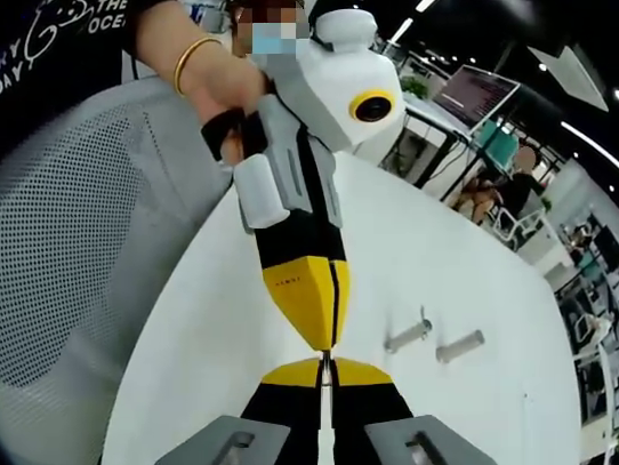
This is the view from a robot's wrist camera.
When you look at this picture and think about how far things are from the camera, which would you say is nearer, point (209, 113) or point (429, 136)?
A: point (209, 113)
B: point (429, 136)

A

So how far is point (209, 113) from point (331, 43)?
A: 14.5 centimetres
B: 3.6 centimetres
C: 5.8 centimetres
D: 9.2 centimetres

D

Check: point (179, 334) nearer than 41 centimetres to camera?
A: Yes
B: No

A

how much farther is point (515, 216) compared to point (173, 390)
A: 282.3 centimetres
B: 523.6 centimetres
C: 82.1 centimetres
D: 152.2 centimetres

D

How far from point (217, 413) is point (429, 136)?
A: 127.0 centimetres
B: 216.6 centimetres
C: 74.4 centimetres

B

